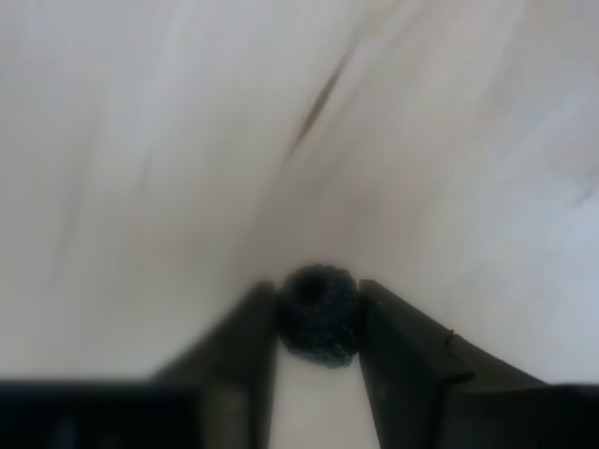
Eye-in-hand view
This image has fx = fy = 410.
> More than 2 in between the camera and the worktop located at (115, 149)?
yes
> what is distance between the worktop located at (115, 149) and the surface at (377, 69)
approximately 3.0 in
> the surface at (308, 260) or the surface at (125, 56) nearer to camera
the surface at (125, 56)
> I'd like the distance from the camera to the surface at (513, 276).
approximately 5.4 in
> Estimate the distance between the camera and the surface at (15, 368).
approximately 4.5 in
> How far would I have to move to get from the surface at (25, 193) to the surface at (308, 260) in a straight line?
approximately 3.2 in
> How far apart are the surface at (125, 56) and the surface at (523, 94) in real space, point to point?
approximately 4.5 in
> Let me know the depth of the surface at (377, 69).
approximately 4.5 in
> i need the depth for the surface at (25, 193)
approximately 4.1 in
